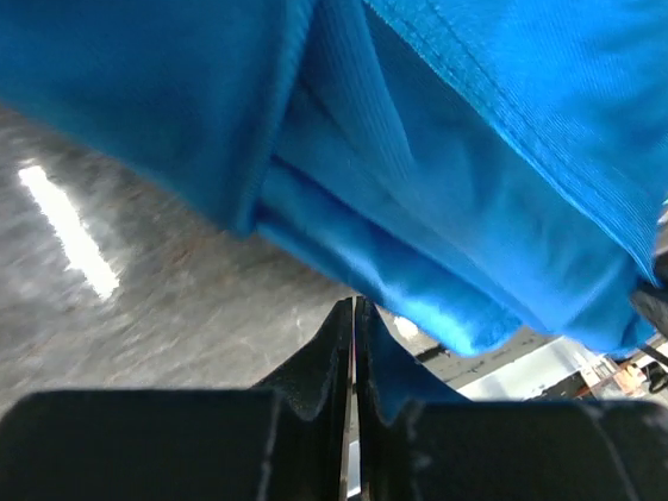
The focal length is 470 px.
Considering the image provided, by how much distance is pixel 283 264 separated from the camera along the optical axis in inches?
4.88

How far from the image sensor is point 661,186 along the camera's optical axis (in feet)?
0.42

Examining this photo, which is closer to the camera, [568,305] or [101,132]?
[101,132]

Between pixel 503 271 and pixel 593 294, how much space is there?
4.4 centimetres

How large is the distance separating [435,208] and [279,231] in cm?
3.7

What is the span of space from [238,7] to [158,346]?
9.4 centimetres

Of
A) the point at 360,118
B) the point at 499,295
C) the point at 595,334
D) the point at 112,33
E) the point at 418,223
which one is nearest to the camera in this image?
the point at 112,33

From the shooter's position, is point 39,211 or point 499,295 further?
point 499,295

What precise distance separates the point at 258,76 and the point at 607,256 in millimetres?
121

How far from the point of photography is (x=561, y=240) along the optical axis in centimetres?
13.2

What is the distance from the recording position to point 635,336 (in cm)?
17.4

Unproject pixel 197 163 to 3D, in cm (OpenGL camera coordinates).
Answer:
(-2.4, 1.5, -8.2)

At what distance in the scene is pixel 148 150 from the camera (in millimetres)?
77

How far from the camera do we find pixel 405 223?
112mm

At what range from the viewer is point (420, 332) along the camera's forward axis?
0.22 meters

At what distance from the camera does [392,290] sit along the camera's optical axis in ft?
0.43

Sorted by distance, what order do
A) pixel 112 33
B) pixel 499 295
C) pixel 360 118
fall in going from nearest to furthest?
pixel 112 33 < pixel 360 118 < pixel 499 295

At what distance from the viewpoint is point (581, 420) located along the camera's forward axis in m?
0.03

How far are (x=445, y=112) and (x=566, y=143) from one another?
0.117 feet

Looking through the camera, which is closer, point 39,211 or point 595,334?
point 39,211

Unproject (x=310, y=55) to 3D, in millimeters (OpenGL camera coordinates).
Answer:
(-4, 31, -74)

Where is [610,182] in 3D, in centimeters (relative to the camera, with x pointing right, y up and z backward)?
(7.2, 1.8, -11.8)
